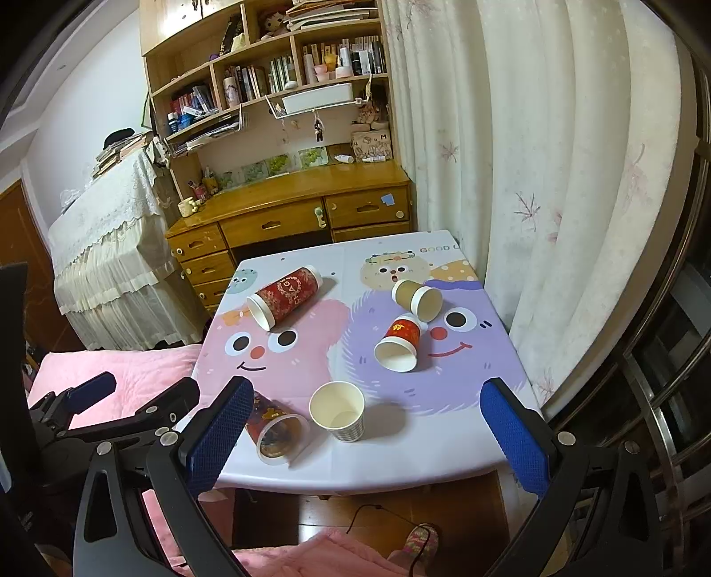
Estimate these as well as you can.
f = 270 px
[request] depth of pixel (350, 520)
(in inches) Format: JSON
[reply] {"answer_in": 31.7}
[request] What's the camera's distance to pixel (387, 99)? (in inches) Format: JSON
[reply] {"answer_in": 44.4}
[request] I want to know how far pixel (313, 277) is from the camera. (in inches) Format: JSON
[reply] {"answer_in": 25.2}
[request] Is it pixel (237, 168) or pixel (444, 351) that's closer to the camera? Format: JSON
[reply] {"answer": "pixel (444, 351)"}
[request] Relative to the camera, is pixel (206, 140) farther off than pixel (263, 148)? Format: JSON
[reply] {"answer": false}
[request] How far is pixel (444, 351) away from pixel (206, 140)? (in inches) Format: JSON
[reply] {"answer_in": 54.4}
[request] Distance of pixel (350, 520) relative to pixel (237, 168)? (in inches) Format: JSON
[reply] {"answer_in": 77.5}
